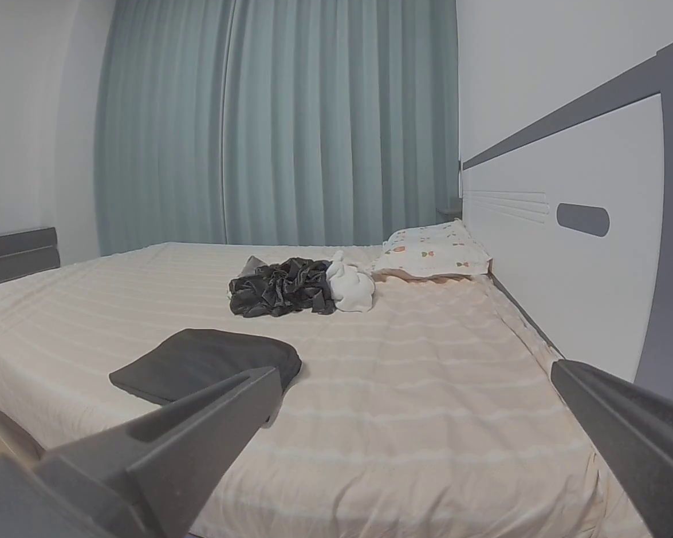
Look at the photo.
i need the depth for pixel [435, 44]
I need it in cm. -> 153.5 centimetres
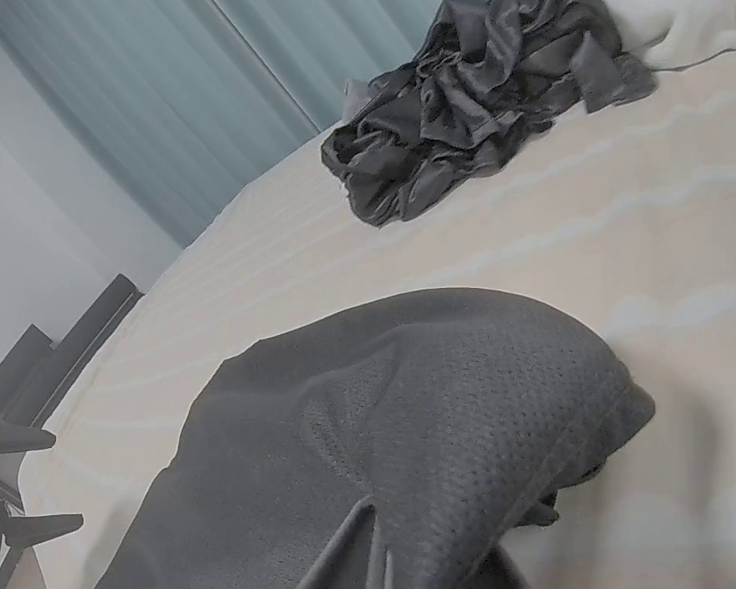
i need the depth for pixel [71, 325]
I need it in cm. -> 239.3 centimetres
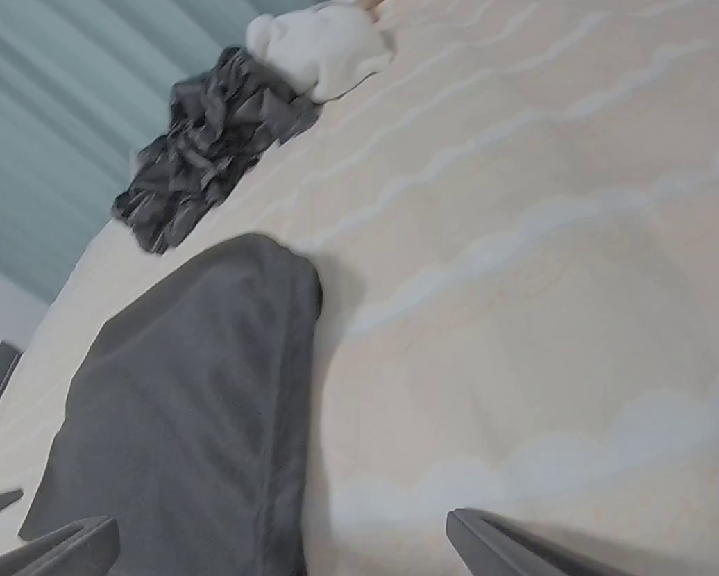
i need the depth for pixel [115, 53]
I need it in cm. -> 119.7 centimetres
